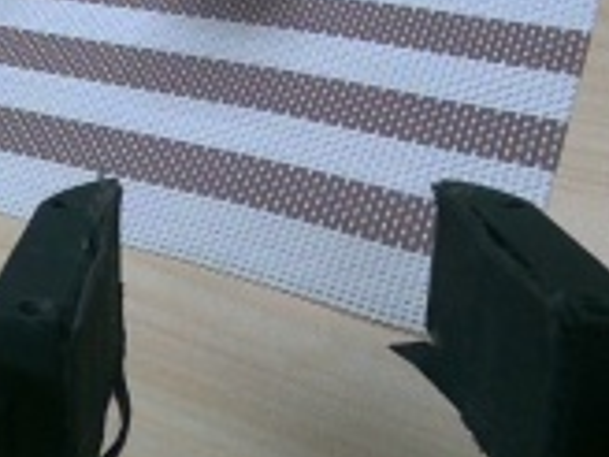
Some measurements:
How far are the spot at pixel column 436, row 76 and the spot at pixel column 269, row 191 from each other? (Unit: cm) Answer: 4.2 cm
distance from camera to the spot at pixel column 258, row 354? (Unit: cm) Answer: 14.4 cm
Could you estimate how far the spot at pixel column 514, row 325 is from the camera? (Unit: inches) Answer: 3.3 in
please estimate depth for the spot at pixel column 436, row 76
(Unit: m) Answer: 0.168 m
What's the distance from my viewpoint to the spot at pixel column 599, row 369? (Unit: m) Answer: 0.075 m
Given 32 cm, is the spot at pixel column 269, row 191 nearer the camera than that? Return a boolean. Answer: true
